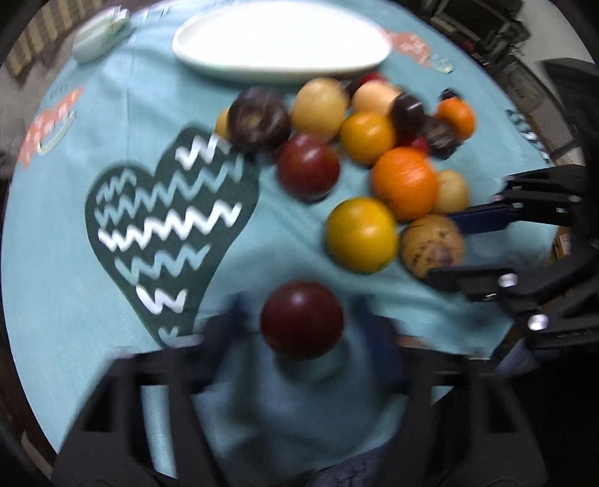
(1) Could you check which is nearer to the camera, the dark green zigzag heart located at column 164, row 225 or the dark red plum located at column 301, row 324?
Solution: the dark red plum
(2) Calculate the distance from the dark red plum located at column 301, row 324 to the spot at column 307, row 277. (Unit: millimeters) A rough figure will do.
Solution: 38 mm
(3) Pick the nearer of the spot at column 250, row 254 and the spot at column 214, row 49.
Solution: the spot at column 250, row 254
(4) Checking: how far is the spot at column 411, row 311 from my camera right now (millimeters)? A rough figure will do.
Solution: 126 mm
